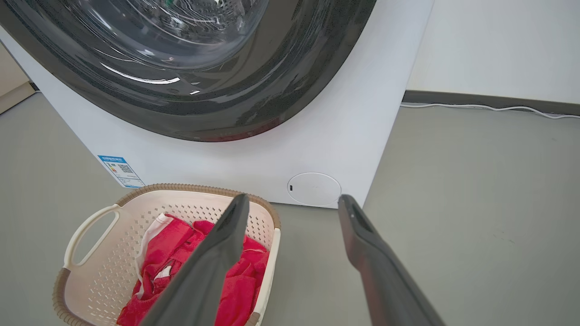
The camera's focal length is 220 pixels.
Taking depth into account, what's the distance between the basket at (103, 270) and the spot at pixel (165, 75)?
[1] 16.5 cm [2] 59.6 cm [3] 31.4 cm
[3]
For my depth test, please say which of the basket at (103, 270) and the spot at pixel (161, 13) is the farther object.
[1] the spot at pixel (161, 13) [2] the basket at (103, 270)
[2]
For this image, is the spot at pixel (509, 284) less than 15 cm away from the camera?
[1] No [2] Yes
[1]
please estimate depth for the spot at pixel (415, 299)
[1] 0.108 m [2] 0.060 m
[2]
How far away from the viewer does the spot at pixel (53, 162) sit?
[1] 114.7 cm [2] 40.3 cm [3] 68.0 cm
[3]
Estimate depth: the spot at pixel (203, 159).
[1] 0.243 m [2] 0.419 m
[2]
